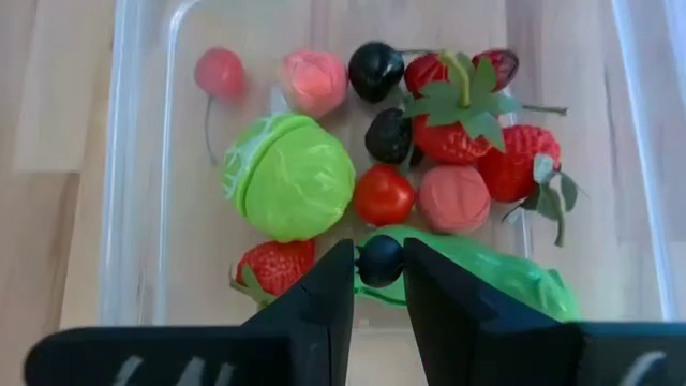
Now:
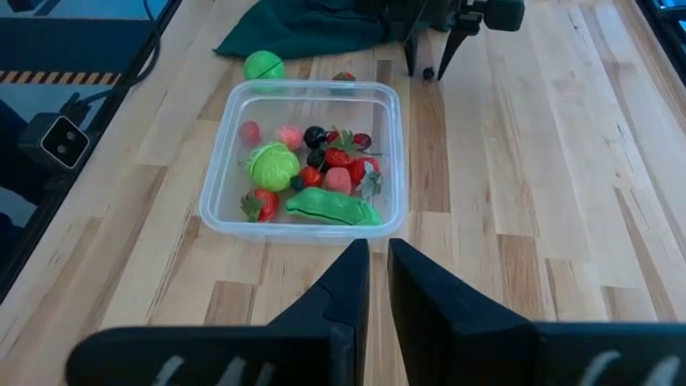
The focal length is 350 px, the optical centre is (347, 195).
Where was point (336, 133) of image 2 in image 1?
[430, 60]
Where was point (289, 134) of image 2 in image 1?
[315, 80]
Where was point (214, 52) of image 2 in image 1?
out of view
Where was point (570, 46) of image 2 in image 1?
out of view
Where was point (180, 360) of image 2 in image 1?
on the gripper
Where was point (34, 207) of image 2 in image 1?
out of view
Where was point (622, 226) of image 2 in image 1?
out of view
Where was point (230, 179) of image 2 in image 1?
[206, 196]
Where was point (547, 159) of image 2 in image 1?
out of view
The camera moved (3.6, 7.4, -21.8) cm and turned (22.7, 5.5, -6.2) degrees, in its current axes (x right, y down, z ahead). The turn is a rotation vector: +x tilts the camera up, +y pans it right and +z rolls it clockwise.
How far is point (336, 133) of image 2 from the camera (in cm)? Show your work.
In image 1: (430, 60)
Lens distortion: small
With the camera's turn undone = (430, 60) rotated by (-22.7, -5.5, 6.2) degrees = (397, 213)
Parallax in y = 213 - 133 = 80 px
Pixels from centre = 213 - 195 = 18 px
Depth = (focal length · move down - pixels from centre · move ahead) / parallax = (350 · 7.4 - 18 · (-21.8)) / 80 = (2590 - (-392.4)) / 80 = 2982.4 / 80 = 37.3 cm
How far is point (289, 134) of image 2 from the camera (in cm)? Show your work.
In image 1: (315, 80)
Lens distortion: small
With the camera's turn undone = (315, 80) rotated by (-22.7, -5.5, 6.2) degrees = (288, 218)
Parallax in y = 218 - 134 = 84 px
Pixels from centre = 218 - 195 = 23 px
Depth = (focal length · move down - pixels from centre · move ahead) / parallax = (350 · 7.4 - 23 · (-21.8)) / 84 = (2590 - (-501.4)) / 84 = 3091.4 / 84 = 36.8 cm
